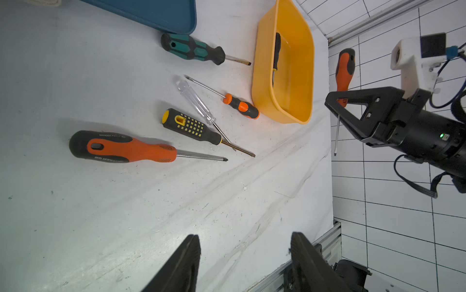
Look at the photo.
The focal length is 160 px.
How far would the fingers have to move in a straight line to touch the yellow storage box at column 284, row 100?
Approximately 0.387 meters
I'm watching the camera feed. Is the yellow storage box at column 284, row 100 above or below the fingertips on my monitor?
Above
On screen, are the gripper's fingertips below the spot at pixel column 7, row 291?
No
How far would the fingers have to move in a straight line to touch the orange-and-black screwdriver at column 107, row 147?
Approximately 0.160 meters
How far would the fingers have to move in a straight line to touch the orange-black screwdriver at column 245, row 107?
Approximately 0.245 meters
